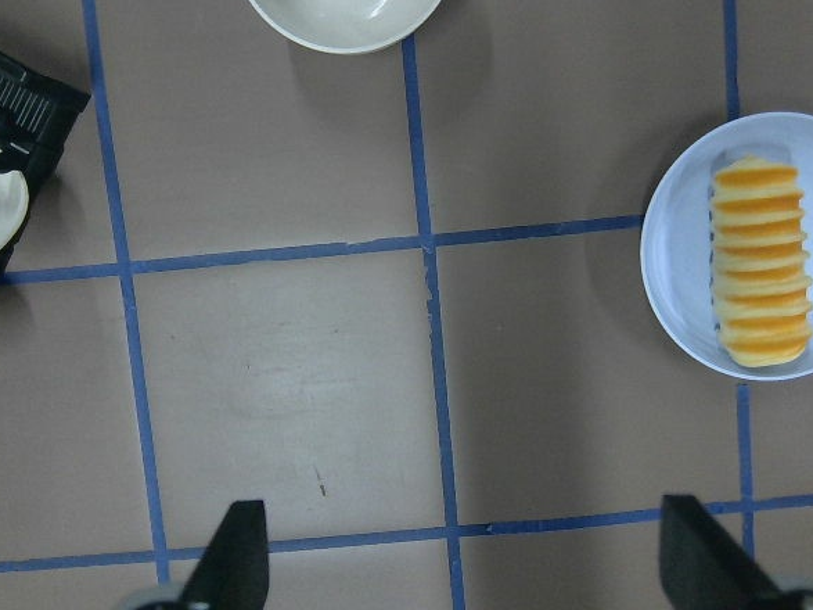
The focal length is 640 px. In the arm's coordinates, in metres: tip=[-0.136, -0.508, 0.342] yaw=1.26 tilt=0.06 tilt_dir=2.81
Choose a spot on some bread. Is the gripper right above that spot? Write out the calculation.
Bread: pixel (761, 280)
Spot straight below the gripper: (428, 327)
Offset right in the image: about 0.238 m
Offset up in the image: about 0.035 m
Image right, in the arm's axes = (cos(yaw), sin(yaw)) = (cos(1.26), sin(1.26)) = (0.306, 0.952)
Image up, in the arm's axes = (-sin(yaw), cos(yaw)) = (-0.952, 0.306)
Move = offset right * image right + offset up * image up = 0.238 * (0.306, 0.952) + 0.035 * (-0.952, 0.306) = (0.040, 0.237) m
Target = tip + move = (-0.136, -0.508) + (0.040, 0.237) = (-0.096, -0.271) m
Distance to move = sqrt(0.040^2 + 0.237^2) = 0.240 m
Lined up (within 0.02 m)? 0.240 >= 0.02, so no
